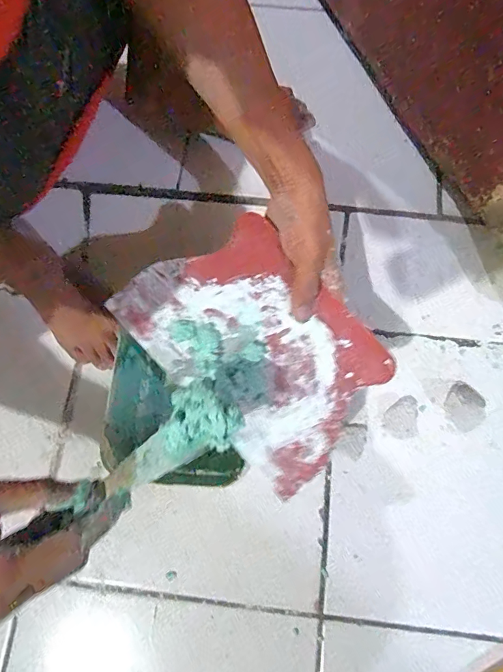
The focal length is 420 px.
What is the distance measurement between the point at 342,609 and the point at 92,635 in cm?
24.6

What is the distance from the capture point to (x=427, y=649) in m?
0.397

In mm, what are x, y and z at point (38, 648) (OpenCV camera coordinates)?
(-206, 302, 409)

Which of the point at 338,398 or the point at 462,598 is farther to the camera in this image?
the point at 462,598

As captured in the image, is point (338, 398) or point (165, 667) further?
point (165, 667)

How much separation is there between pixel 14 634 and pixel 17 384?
0.252 meters

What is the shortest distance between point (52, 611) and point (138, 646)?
9.2 centimetres

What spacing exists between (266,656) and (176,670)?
3.41 inches

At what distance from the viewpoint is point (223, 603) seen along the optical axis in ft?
1.372

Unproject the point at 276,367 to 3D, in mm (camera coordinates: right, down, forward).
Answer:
(21, 26, 348)

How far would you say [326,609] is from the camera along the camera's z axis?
412 mm

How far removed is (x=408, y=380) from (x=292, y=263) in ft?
0.707

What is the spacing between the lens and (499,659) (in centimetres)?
39.0

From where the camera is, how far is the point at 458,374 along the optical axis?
18.80 inches

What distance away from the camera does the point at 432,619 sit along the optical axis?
0.404 meters

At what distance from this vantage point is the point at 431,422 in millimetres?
461

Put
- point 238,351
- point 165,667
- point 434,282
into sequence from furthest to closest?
1. point 434,282
2. point 165,667
3. point 238,351

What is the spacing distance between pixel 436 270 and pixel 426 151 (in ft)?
0.448

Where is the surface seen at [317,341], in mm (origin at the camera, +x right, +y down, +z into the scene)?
(55, 5, 349)

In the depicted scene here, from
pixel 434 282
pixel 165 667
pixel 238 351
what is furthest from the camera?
pixel 434 282

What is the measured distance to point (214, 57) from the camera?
32.4 centimetres

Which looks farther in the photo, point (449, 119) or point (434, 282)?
point (434, 282)

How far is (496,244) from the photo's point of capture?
1.524ft
